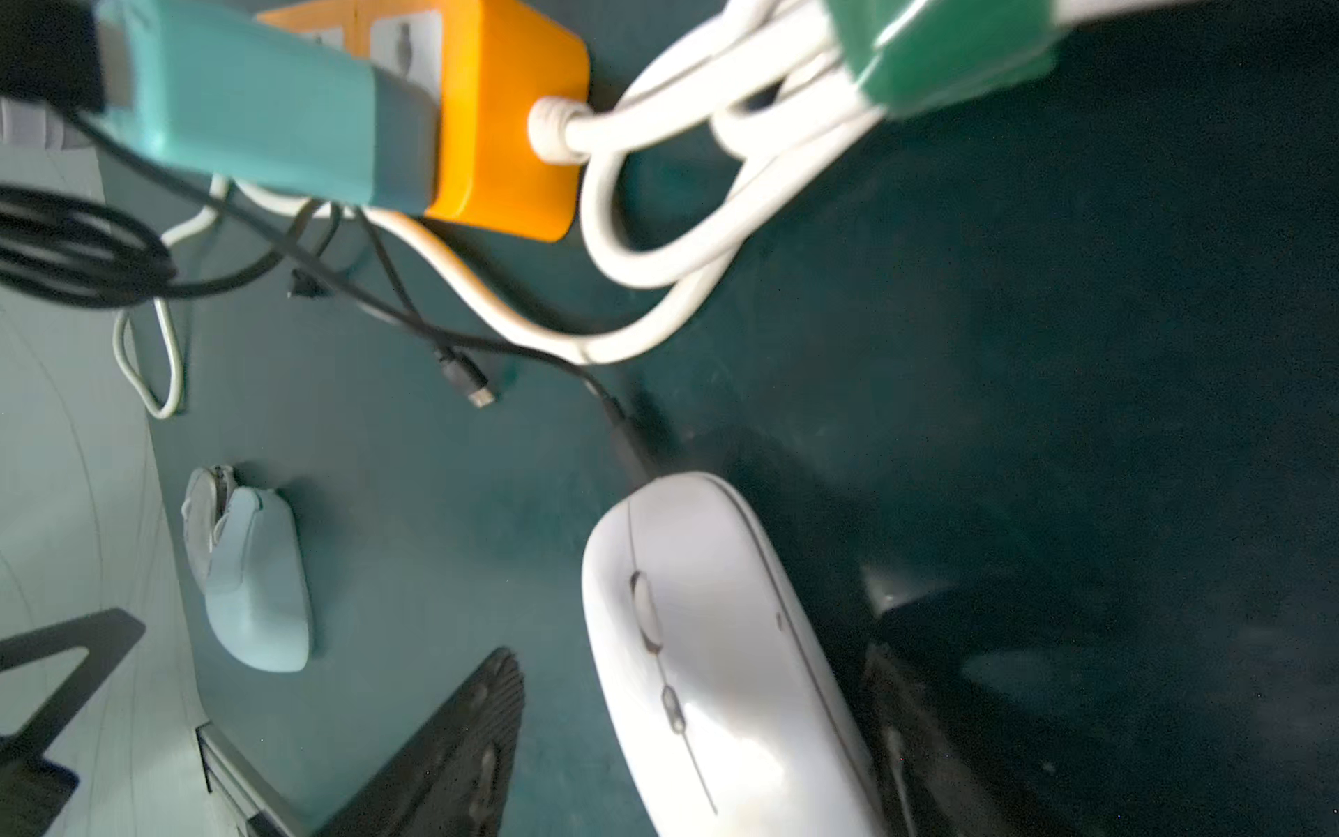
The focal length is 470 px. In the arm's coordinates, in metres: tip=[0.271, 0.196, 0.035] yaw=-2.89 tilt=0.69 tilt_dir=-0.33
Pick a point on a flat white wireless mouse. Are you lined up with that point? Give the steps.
Flat white wireless mouse: pixel (710, 637)
Going straight down, the gripper lands at: (685, 676)
Error right in the picture ≈ 0.007 m
Error up in the picture ≈ 0.012 m
Picture right, in the arm's axes = (cos(yaw), sin(yaw)) = (cos(-2.89), sin(-2.89)) = (-0.969, -0.249)
Picture up, in the arm's axes = (-sin(yaw), cos(yaw)) = (0.249, -0.969)
Move = error right × picture right + error up × picture up = 0.007 × (-0.969, -0.249) + 0.012 × (0.249, -0.969) = (-0.004, -0.013) m
New position = tip + move = (0.271, 0.196) + (-0.004, -0.013) = (0.267, 0.183) m
Distance to move = √((-0.004)² + (-0.013)²) = 0.014 m
Lined up (within 0.02 m)? 0.014 < 0.02, so yes
